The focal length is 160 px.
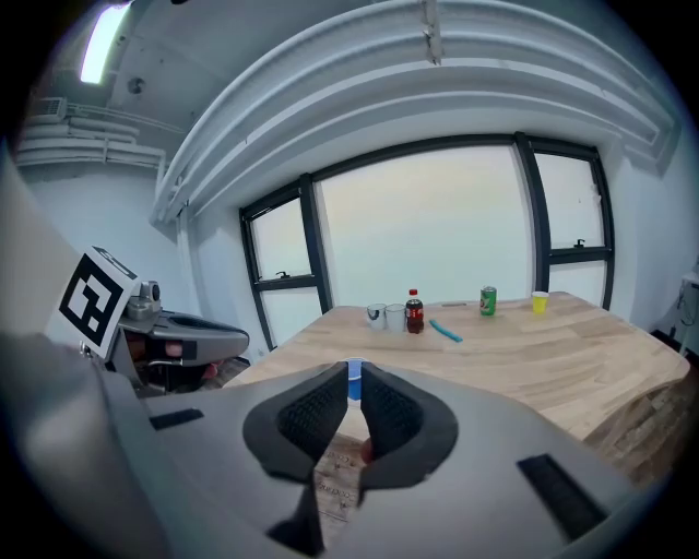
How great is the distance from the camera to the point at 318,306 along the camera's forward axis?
1449 mm

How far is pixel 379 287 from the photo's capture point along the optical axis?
124.4cm

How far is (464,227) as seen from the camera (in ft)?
3.128

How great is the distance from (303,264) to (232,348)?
1.380 meters

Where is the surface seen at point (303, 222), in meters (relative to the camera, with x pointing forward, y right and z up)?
(1.263, -0.394, 0.484)

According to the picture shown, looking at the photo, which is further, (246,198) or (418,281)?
(246,198)

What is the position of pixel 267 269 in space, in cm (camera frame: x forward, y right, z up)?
(162.6, -89.4, 13.4)

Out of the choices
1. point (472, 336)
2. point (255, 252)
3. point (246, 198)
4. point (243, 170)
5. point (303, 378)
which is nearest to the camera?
point (303, 378)

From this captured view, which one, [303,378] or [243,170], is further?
[243,170]

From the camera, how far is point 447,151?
2.885ft

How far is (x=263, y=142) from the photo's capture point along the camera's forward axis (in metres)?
0.905

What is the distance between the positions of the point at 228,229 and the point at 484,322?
2108 mm

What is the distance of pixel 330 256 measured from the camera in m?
1.342

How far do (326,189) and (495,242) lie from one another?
133.1 cm

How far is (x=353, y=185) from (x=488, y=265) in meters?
1.146

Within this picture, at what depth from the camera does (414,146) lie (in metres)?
0.915

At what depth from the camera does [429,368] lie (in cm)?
37.2
